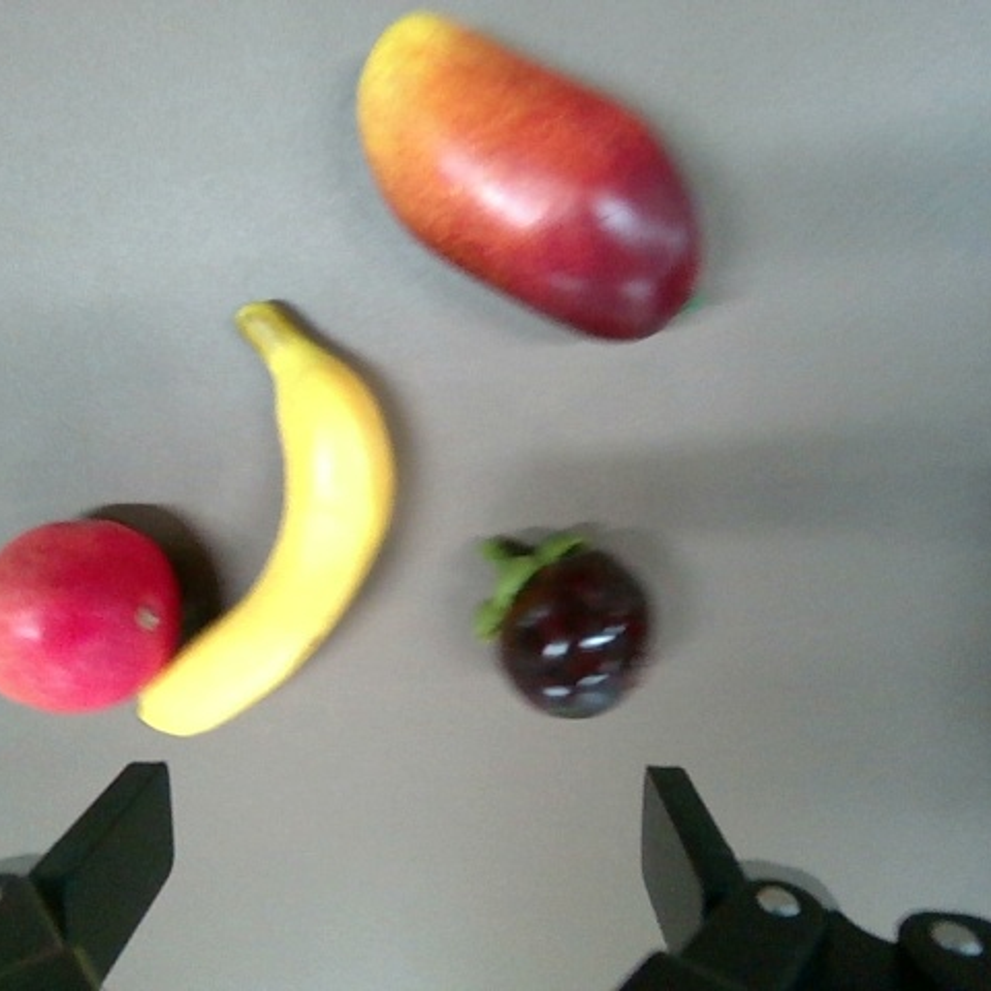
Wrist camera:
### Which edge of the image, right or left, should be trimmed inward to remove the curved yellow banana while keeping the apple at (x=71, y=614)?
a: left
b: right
b

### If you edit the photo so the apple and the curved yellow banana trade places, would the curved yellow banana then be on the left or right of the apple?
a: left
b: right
a

